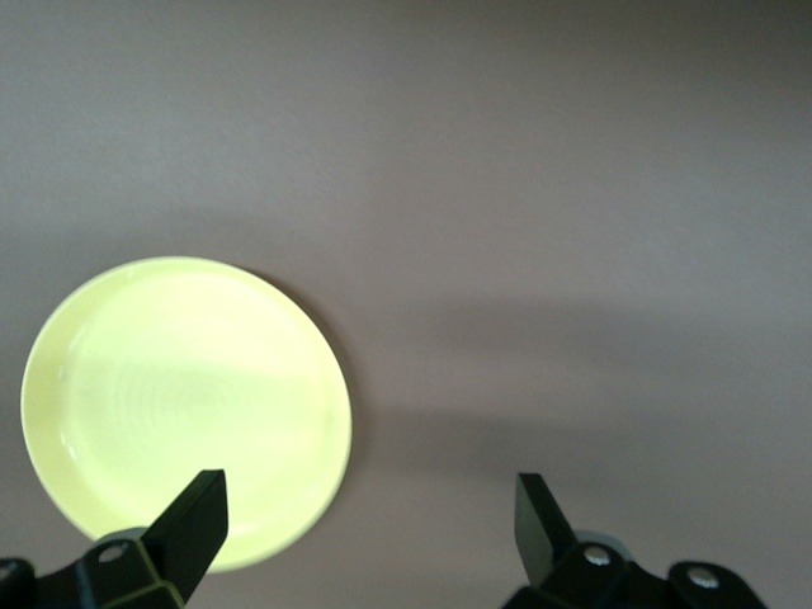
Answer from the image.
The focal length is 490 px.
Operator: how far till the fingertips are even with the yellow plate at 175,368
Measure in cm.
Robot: 12.5
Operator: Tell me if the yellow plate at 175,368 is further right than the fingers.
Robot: no
